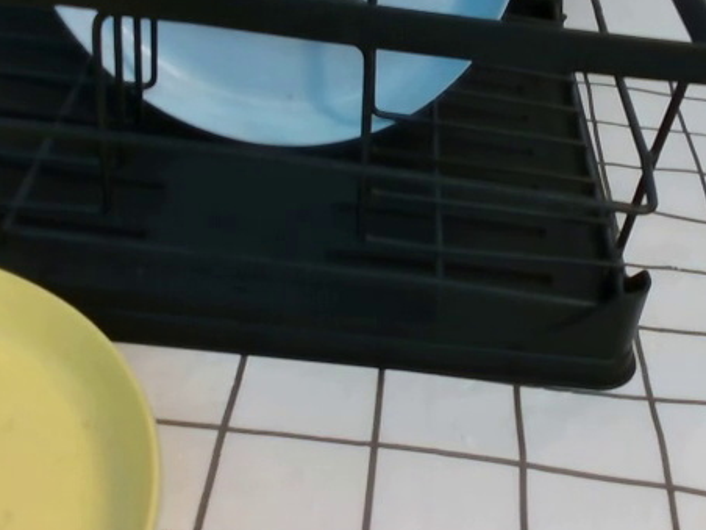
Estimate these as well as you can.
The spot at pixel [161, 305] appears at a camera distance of 32.5 cm.
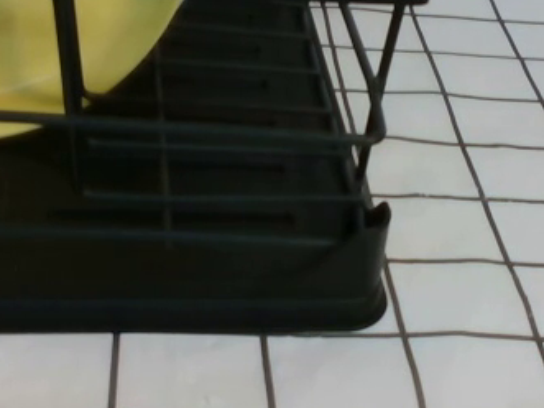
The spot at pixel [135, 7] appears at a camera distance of 36.9 cm.
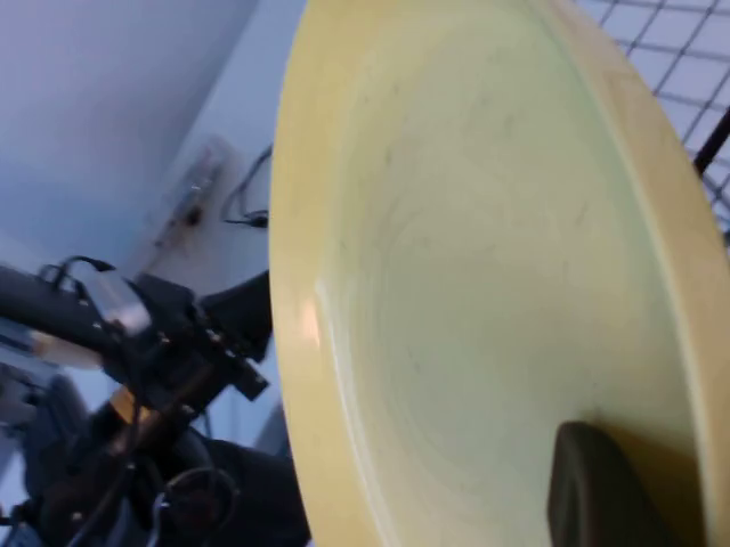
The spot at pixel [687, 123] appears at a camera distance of 50.7 cm.
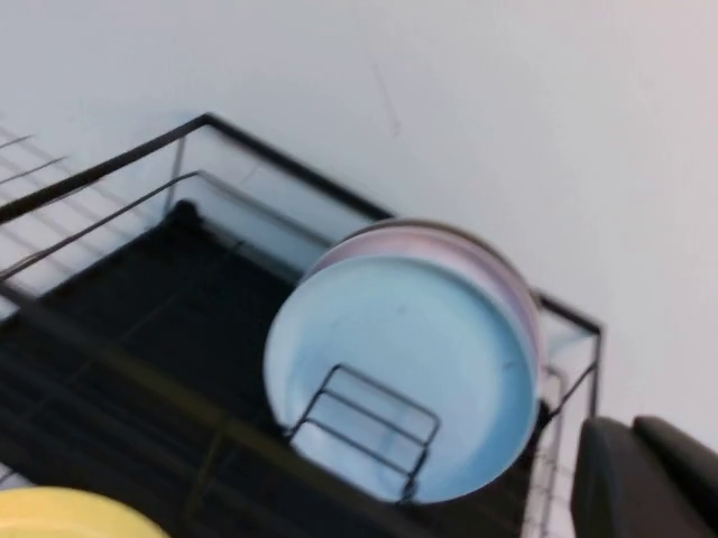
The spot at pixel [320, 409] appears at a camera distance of 48.1 cm.
